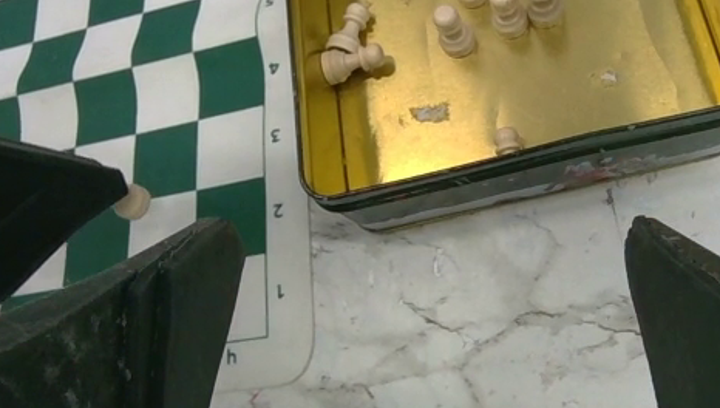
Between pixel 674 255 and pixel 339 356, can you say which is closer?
pixel 674 255

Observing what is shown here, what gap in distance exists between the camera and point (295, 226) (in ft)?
1.036

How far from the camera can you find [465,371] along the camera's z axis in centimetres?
27.3

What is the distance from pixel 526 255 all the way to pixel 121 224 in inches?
7.94

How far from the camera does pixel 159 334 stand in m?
0.118

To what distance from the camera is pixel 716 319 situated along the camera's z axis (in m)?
0.093

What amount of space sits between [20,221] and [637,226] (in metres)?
0.225

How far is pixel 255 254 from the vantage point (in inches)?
12.61

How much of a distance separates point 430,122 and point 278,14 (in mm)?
105

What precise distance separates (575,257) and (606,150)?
2.16 inches

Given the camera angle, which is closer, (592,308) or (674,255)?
(674,255)

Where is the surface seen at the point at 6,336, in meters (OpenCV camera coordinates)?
(-0.043, 0.016, 0.091)

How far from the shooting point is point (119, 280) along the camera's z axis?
11.1 cm

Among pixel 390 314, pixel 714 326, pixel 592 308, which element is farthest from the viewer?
pixel 390 314

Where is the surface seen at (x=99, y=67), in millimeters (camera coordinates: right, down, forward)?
(-141, -76, 384)

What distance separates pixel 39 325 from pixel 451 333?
0.668ft

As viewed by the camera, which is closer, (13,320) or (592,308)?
(13,320)

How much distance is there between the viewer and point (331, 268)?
306mm

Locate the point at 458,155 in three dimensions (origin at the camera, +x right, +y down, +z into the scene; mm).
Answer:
(44, -22, 292)

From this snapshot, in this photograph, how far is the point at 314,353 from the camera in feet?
0.983

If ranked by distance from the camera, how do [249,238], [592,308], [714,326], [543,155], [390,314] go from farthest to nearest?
[249,238] → [390,314] → [592,308] → [543,155] → [714,326]

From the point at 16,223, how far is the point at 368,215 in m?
0.129

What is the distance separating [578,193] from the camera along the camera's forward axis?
27.2 cm
